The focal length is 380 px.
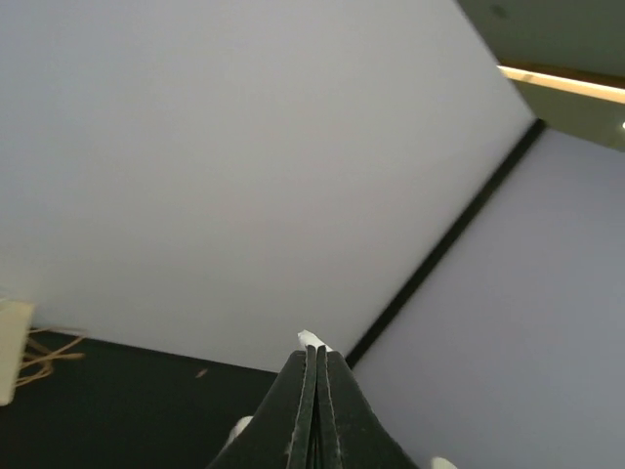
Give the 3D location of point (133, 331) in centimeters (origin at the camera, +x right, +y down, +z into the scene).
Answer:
(-38.6, 20.3, 81.5)

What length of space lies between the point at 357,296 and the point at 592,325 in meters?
0.52

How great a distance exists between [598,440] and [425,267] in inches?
20.65

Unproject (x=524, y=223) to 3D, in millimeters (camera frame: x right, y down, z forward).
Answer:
(516, -34, 930)

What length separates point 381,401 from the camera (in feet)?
3.43

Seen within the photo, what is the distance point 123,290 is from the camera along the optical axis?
0.76m

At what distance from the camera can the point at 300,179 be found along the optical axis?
31.29 inches

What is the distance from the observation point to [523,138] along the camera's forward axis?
997mm

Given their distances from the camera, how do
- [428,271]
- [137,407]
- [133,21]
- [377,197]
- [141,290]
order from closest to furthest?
[133,21] < [137,407] < [141,290] < [377,197] < [428,271]

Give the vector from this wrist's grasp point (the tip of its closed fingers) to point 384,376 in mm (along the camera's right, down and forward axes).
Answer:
(197, 358, 974)

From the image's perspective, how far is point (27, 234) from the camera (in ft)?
2.10

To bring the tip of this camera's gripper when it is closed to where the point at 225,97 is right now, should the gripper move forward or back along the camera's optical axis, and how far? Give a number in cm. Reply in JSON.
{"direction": "forward", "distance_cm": 56.0}

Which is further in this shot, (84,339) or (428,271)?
(428,271)

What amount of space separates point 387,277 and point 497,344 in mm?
315

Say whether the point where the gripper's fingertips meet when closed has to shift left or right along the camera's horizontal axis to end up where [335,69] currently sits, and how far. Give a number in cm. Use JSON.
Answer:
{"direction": "right", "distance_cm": 4.0}

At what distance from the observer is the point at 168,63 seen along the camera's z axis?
1.958ft

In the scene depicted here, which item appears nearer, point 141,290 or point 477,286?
point 141,290

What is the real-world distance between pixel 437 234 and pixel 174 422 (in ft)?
2.56

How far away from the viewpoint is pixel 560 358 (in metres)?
0.78

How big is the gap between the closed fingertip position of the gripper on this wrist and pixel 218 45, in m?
0.64

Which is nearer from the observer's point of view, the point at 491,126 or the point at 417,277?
the point at 491,126

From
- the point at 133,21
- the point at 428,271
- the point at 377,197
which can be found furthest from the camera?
the point at 428,271

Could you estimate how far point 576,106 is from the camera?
2.29 meters

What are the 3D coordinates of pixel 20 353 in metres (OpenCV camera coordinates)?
(-0.475, 0.188, 0.612)

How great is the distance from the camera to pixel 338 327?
1.08 meters

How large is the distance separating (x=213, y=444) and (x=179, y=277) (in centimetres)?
32.9

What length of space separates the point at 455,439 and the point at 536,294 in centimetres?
37.7
